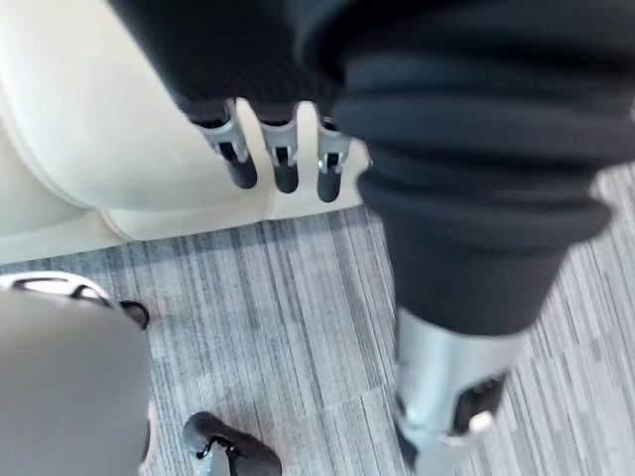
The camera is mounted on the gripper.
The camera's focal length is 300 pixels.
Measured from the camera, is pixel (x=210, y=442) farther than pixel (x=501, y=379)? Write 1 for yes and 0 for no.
1
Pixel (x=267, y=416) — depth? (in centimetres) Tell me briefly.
Pixel (x=267, y=416) sits 60.2 centimetres from the camera.
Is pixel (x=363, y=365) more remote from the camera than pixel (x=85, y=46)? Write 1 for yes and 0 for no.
1
